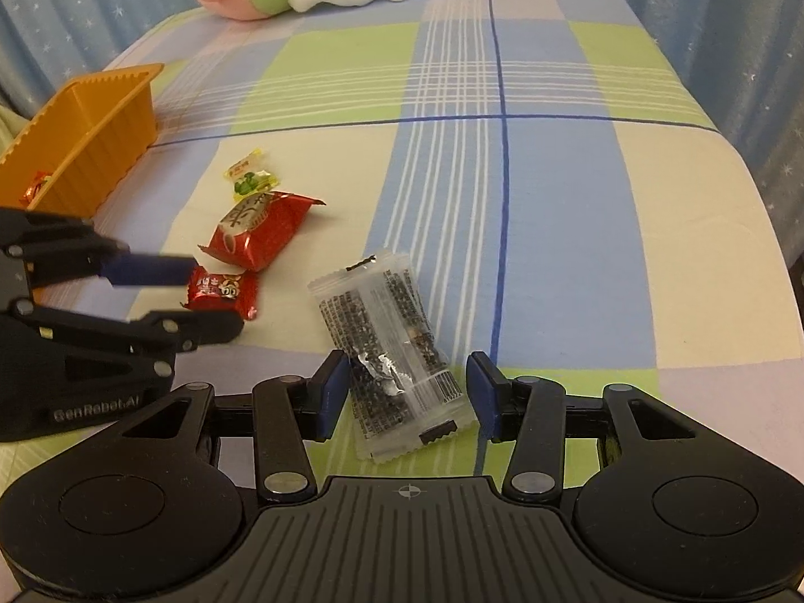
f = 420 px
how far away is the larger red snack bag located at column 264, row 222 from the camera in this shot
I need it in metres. About 0.213 metres.
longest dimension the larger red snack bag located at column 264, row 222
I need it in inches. About 2.0 inches.
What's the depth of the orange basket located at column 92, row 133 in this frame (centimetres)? About 24.9 centimetres.
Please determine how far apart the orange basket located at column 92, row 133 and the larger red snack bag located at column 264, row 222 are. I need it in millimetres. About 191 millimetres.
